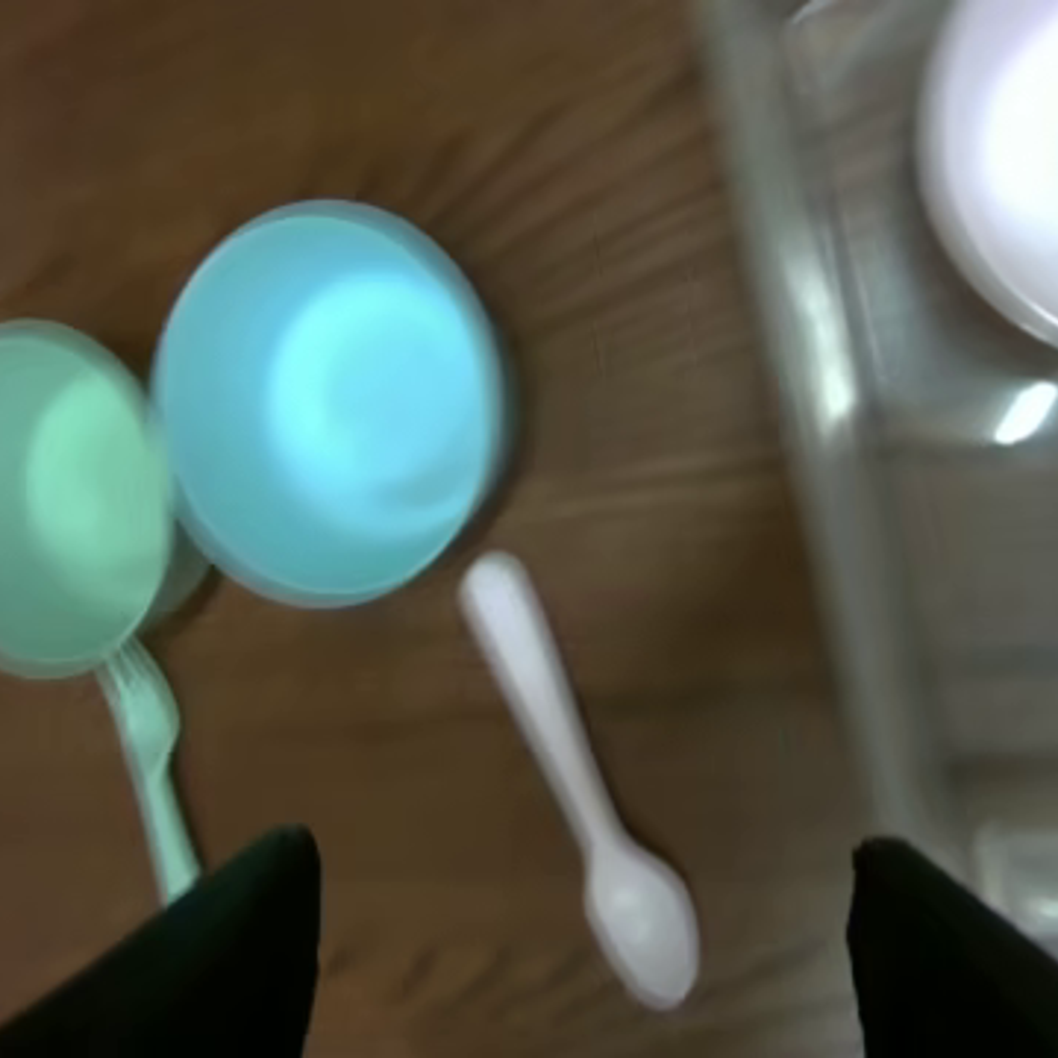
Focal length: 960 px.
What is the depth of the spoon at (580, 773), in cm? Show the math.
Physical span ≈ 16.4 cm
Endpoints: (488, 557), (678, 1000)
Apparent span = sqrt((678 - 488)^2 + (1000 - 557)^2) = 482 px
Distance = focal length * physical span / apparent span = 960 * 16.4 / 482 = 32.7 cm
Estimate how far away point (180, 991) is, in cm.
6.4
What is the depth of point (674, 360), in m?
0.30
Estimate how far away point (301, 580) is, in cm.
30.6
